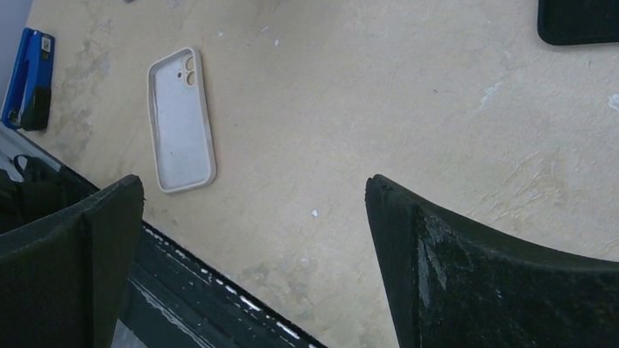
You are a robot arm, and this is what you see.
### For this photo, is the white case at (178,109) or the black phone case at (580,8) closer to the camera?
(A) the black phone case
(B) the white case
A

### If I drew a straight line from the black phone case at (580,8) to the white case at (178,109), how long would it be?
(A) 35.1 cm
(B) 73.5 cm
A

